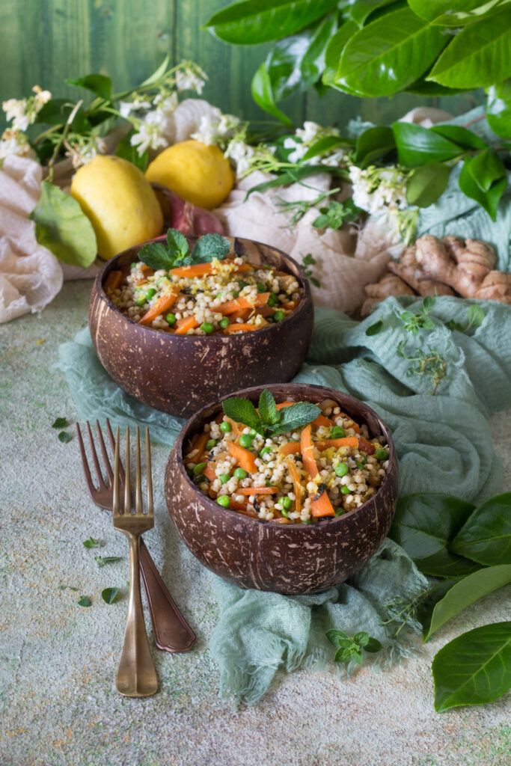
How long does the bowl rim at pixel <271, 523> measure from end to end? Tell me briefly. Probably 5.2 inches.
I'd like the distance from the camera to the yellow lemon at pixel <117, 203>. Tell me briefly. Depth: 39.2 inches.
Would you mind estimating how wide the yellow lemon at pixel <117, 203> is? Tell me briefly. 2.3 inches
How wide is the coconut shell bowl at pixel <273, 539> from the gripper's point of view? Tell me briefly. Maybe 4.9 inches.
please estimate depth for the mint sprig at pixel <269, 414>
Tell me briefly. Looks like 27.6 inches.
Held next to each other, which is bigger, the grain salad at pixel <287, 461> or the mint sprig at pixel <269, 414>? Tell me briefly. Looks like the grain salad.
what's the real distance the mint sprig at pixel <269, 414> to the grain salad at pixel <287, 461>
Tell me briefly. About 1.3 inches apart.
